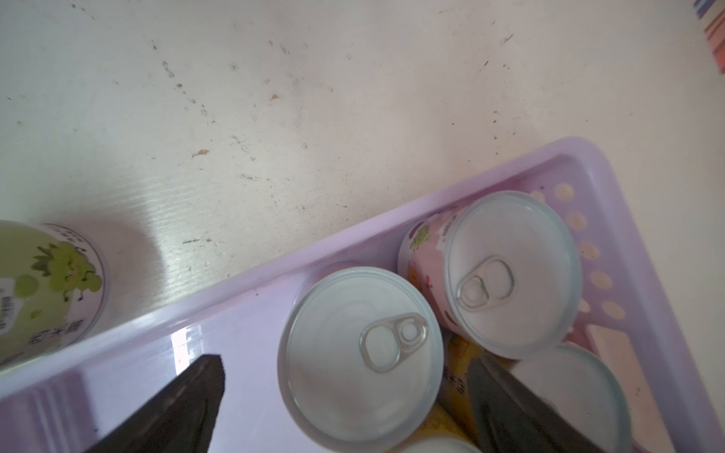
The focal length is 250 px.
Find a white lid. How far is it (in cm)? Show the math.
Location: (512, 257)
Edge pixels: (486, 196), (537, 350)
Size in the image = sqrt((537 - 486)^2 + (350 - 196)^2) = 162 px
Real size ≈ 7.6 cm
Depth = focal length * real size / size in the image = 250 * 7.6 / 162 = 11.7 cm
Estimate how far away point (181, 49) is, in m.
0.177
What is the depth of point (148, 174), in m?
0.166
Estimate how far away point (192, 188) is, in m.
0.169
